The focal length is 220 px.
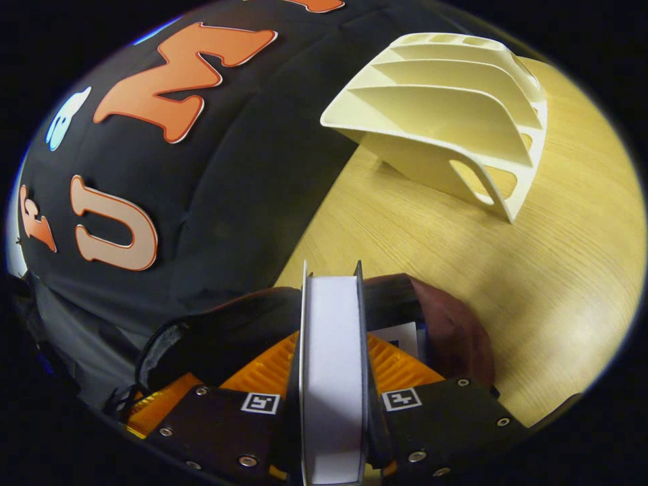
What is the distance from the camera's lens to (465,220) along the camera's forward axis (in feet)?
0.752

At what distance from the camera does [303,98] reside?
1.184 ft

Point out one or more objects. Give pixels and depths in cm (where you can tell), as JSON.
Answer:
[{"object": "white book", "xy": [331, 378], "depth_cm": 9.2}, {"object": "white slotted bookshelf", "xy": [449, 115]}]

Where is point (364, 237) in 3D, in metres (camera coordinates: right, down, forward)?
(0.074, -0.012, 0.395)

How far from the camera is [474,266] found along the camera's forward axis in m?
0.205

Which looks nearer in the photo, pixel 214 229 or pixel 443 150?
pixel 443 150

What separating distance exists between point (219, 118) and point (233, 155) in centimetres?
9.8

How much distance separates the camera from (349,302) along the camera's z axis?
0.126 meters

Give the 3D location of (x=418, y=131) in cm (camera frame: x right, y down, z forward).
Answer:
(15.7, -21.2, 29.4)

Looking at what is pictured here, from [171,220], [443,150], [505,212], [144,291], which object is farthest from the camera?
[144,291]

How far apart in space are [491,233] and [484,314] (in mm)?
103

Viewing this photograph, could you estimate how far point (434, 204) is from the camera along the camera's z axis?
0.916 feet

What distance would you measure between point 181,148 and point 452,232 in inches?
19.41

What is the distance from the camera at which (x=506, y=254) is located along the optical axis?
0.565 feet

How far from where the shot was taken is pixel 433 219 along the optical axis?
274 millimetres

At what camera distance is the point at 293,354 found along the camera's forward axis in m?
0.107

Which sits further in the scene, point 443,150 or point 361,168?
point 361,168

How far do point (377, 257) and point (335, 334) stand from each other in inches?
9.86
